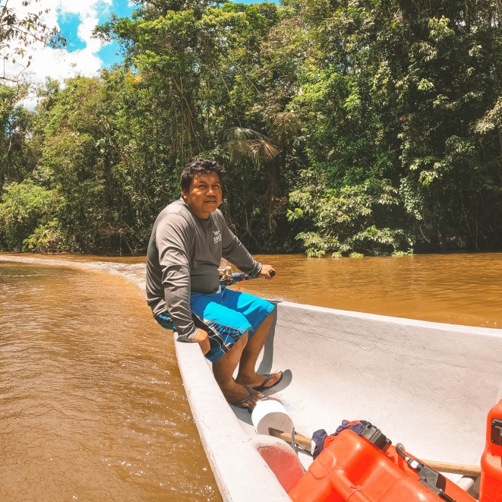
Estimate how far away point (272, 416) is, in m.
2.297
